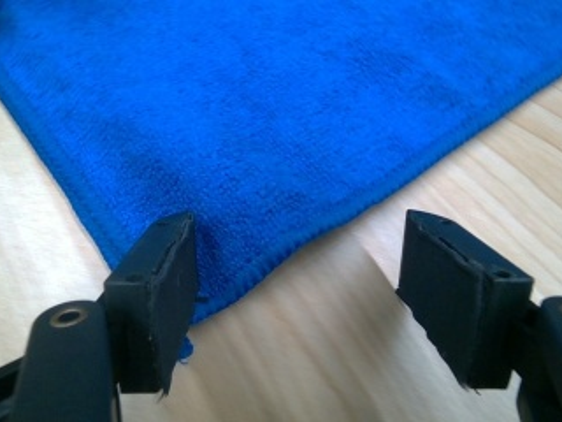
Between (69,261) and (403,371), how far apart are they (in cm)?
9.8

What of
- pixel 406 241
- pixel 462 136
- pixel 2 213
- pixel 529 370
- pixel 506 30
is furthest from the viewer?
pixel 506 30

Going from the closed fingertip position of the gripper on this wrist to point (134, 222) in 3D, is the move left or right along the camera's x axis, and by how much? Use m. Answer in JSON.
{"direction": "left", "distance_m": 0.042}

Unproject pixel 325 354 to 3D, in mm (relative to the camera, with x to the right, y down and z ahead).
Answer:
(12, 39, 103)

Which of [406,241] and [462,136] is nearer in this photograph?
[406,241]

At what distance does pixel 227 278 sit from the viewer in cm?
9.2

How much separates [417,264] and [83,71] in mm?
113

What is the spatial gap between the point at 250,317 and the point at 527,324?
0.214 feet

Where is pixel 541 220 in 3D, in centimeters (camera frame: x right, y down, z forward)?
(8.4, 0.3, 12.5)

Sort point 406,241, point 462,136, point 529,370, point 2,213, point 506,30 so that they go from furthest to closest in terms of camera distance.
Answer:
point 506,30
point 462,136
point 2,213
point 406,241
point 529,370

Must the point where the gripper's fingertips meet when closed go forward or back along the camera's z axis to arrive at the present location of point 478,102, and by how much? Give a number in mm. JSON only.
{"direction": "forward", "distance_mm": 28}

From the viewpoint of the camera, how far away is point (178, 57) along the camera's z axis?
126mm

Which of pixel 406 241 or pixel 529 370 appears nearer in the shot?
pixel 529 370

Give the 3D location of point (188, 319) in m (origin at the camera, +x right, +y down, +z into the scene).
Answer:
(-0.020, 0.024, 0.083)

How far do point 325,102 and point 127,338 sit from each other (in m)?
0.090

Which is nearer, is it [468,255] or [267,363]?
[468,255]

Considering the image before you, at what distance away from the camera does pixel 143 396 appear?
91mm

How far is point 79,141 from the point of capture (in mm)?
104

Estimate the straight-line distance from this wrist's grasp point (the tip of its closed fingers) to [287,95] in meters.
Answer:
0.044

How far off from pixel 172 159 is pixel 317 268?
51mm

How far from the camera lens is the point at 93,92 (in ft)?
0.371

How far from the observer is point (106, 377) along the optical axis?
0.049 metres

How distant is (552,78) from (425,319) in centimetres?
12.2

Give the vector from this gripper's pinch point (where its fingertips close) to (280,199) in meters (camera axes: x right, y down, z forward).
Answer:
(-0.005, -0.009, -0.013)

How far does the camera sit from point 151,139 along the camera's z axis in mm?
105

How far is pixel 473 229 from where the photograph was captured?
0.122 m

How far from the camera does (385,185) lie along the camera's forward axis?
4.77 inches
